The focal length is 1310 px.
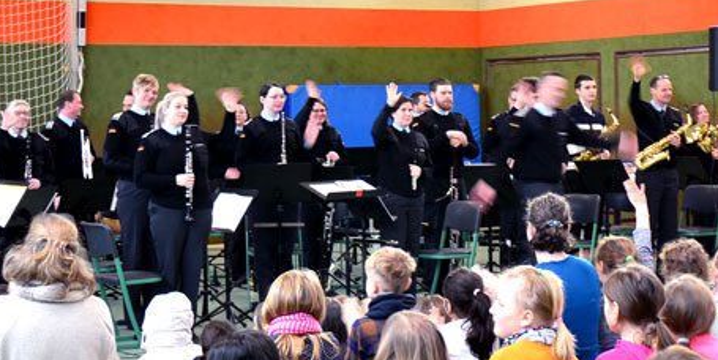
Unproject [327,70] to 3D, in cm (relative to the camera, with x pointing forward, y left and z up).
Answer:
(1674, 40, 140)

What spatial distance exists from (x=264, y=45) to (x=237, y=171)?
6172 millimetres

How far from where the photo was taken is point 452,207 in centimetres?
1065

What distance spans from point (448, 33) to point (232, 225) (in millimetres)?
9093

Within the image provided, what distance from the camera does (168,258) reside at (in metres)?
9.08

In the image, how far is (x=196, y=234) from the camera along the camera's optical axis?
9129 mm

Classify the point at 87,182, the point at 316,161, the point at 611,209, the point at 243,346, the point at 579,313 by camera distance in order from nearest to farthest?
the point at 243,346, the point at 579,313, the point at 87,182, the point at 316,161, the point at 611,209

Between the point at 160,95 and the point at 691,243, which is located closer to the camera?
the point at 691,243

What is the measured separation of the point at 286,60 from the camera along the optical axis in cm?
1647

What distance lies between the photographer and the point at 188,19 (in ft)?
51.8

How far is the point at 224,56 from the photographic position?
16022mm

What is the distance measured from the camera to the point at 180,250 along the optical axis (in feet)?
29.9

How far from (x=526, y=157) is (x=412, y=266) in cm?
543

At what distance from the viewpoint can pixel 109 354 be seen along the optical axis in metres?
4.47

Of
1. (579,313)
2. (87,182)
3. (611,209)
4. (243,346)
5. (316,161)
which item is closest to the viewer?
(243,346)

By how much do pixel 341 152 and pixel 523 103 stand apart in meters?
1.94

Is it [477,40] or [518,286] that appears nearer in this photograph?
[518,286]

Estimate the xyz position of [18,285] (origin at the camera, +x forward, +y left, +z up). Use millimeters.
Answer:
(4357, 1137, -350)

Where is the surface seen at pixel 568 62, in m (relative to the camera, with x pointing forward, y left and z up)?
(16.66, -2.67, 1.50)

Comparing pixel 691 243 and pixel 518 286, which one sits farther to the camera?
pixel 691 243

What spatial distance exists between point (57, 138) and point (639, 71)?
5527 mm

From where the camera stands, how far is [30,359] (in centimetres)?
429

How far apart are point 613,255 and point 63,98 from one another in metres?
6.44
